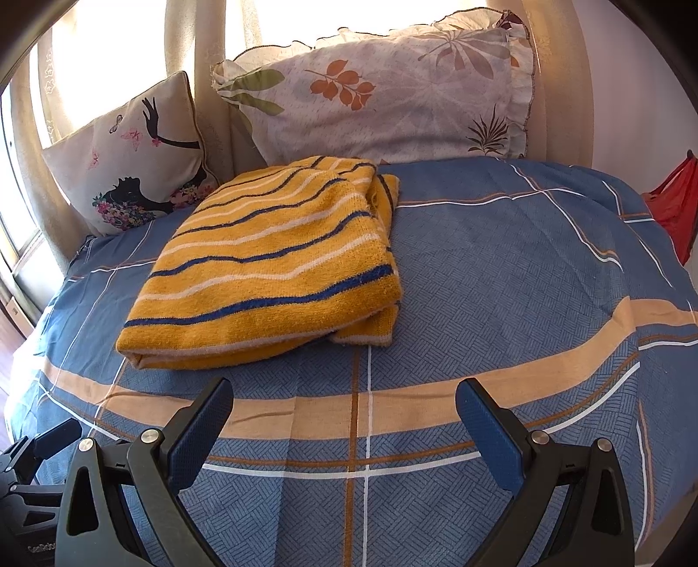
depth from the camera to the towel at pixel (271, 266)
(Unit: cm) 16.0
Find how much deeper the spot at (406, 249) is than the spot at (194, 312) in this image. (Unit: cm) 6.9
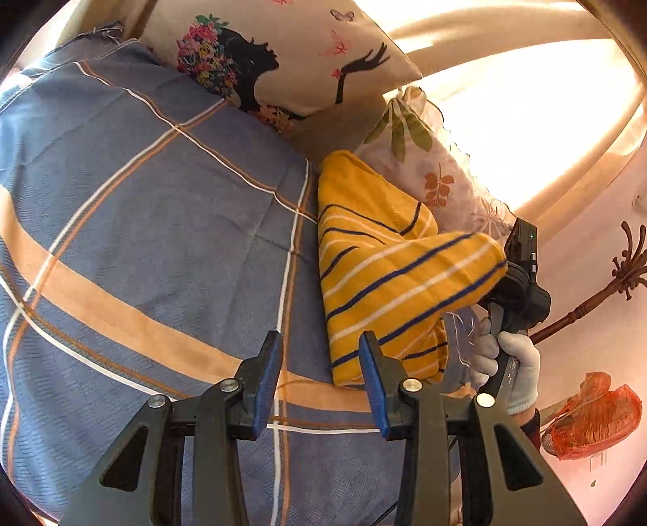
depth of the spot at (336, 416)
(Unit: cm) 18.7
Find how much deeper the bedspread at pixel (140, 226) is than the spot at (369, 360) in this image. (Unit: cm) 5.3
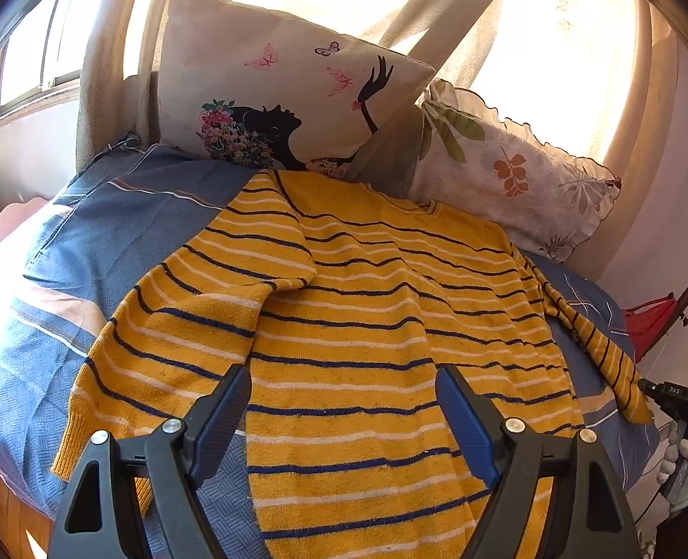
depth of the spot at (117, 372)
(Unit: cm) 14.0
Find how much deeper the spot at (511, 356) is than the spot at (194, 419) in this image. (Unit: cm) 17.8
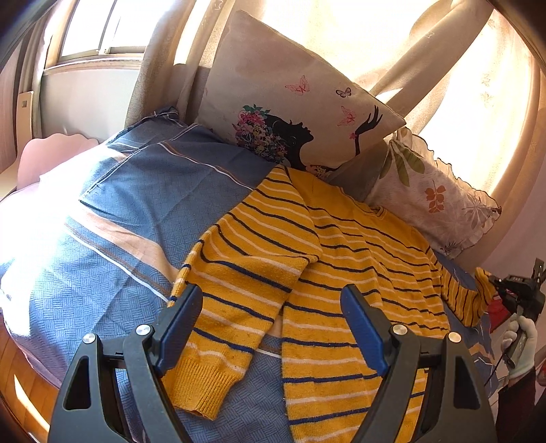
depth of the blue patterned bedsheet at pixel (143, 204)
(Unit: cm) 23.2
